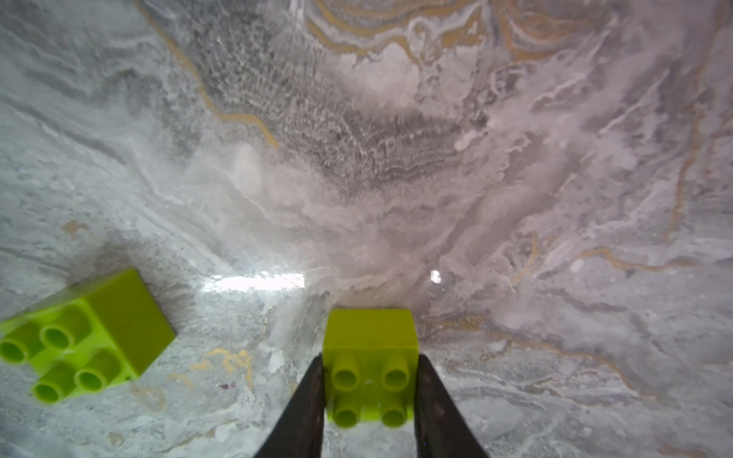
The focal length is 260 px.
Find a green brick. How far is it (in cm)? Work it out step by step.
Position in the image: (370, 341)
Edge pixels: (324, 368), (416, 368)
Apparent size = 416 - 324 = 92 px
True size ≈ 3.1 cm
Depth = focal length × true size / apparent size = 260 × 3.1 / 92 = 8.8 cm
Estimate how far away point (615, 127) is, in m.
0.08
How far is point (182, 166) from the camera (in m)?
0.09
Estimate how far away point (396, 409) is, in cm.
8.6
